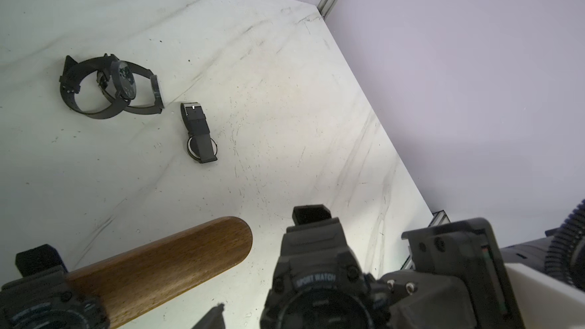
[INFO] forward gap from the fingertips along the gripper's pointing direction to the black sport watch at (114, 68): 0.222 m
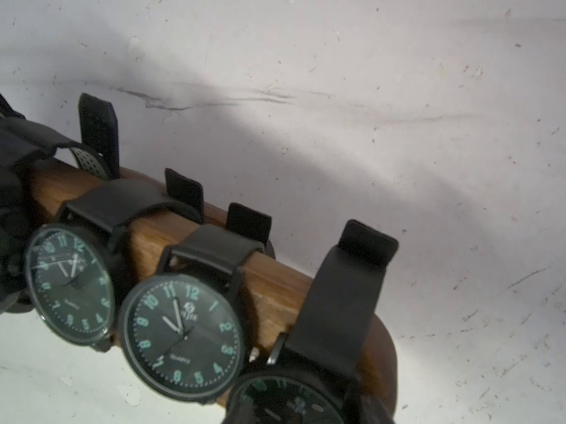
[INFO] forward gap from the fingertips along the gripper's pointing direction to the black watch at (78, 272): 0.019 m
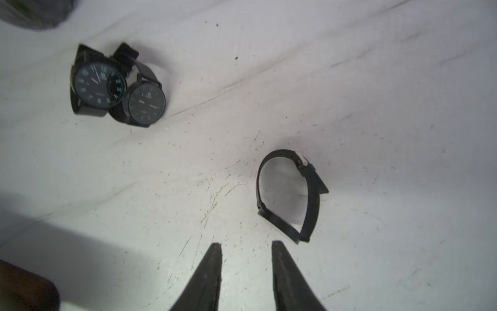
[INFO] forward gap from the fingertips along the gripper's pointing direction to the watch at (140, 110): 0.102 m
